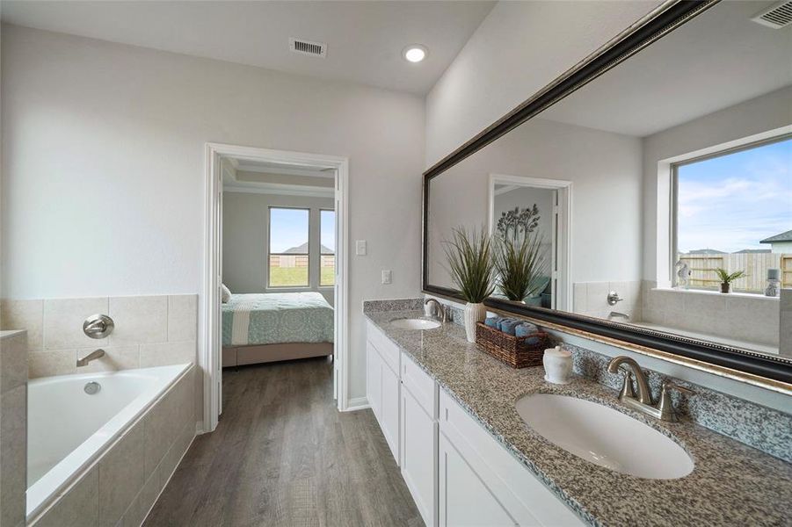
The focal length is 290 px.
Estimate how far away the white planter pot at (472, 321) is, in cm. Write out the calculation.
Edge pixels: (475, 303), (474, 343)
True size ≈ 22.8 cm
Apparent size = sqrt((475 - 474)^2 + (343 - 303)^2) = 40 px
Distance from the camera = focal length * true size / apparent size = 290 * 22.8 / 40 = 165.3 cm
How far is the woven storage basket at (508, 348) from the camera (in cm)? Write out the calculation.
Edge pixels: (475, 334), (551, 344)
True size ≈ 33.4 cm
Apparent size = sqrt((551 - 475)^2 + (344 - 334)^2) = 77 px
Distance from the camera = focal length * true size / apparent size = 290 * 33.4 / 77 = 125.8 cm
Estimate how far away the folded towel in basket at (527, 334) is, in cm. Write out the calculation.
Edge pixels: (515, 332), (538, 332)
True size ≈ 10.6 cm
Apparent size = 538 - 515 = 23 px
Distance from the camera = focal length * true size / apparent size = 290 * 10.6 / 23 = 133.7 cm
